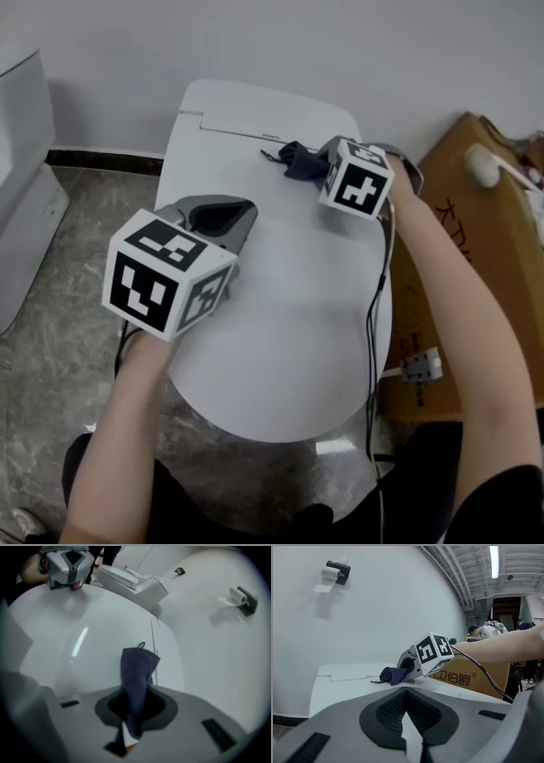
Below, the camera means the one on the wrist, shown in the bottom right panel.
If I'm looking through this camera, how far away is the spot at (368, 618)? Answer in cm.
52.4

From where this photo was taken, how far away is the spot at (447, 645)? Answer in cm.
18.6

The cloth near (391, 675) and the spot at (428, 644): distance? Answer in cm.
14.7

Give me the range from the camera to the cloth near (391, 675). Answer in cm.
24.8

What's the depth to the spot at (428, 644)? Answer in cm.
17.6

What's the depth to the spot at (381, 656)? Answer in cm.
63.5

